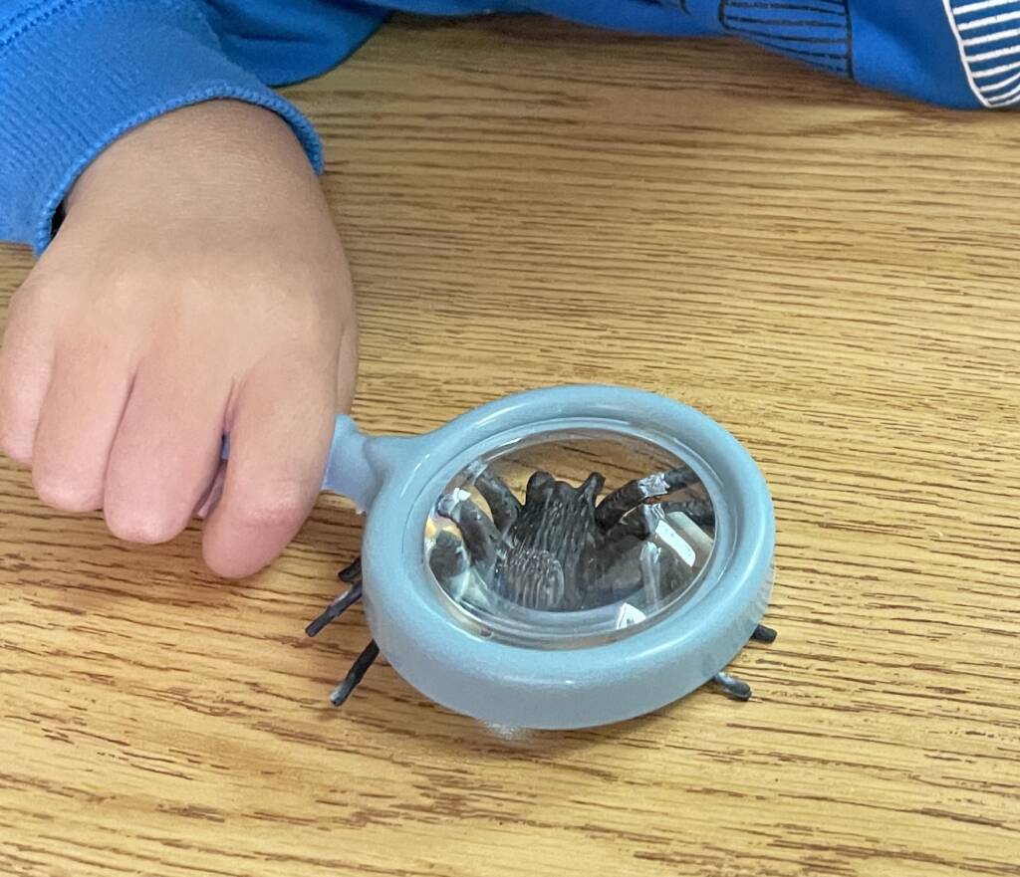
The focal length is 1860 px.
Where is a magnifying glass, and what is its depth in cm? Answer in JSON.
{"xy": [556, 553], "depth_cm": 32.7}
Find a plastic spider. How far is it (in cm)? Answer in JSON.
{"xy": [554, 548], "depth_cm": 32.7}
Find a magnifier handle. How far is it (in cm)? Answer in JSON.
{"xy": [345, 465], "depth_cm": 34.5}
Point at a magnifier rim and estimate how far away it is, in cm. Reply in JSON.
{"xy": [561, 670], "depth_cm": 29.8}
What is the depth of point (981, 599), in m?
0.33
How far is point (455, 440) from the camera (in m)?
0.34
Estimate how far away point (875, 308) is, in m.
0.39
